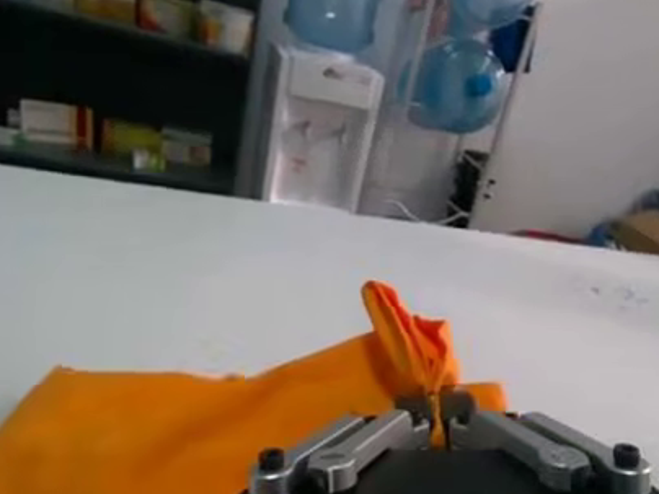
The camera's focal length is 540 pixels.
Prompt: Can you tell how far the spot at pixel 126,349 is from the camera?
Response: 380 mm

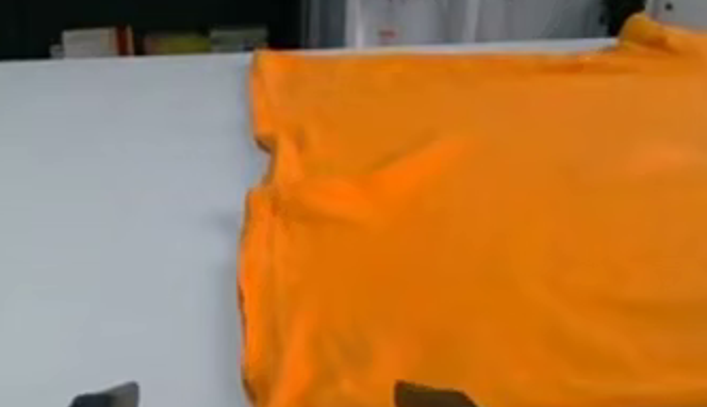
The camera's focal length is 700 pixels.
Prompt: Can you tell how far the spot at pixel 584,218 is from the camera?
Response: 370 mm

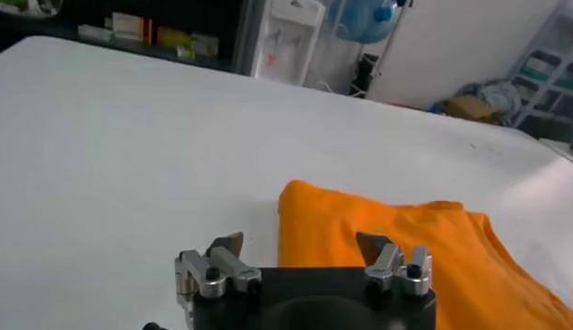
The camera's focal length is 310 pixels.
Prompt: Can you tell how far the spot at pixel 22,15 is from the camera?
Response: 1291 mm

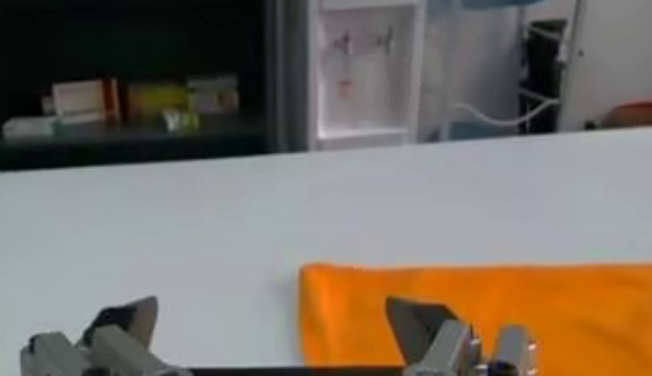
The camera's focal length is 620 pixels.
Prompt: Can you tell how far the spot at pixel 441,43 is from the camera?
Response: 1910 mm

